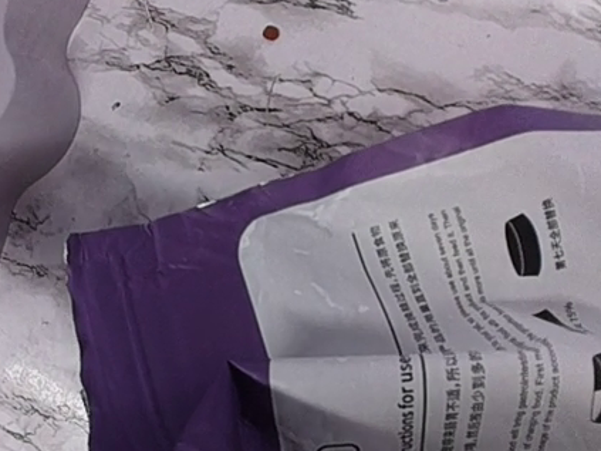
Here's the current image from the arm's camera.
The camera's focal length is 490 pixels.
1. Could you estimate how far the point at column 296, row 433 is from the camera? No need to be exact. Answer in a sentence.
I'd say 10 centimetres.
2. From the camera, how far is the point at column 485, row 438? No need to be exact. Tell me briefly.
9 centimetres, roughly.
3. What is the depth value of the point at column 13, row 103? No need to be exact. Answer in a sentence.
It's roughly 20 centimetres from the lens.
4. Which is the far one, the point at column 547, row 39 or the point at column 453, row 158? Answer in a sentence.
The point at column 547, row 39 lies farther out.
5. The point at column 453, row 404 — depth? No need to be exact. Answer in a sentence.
The camera is 9 centimetres from the point at column 453, row 404.
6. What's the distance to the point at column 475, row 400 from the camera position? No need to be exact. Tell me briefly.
Depth: 9 centimetres.
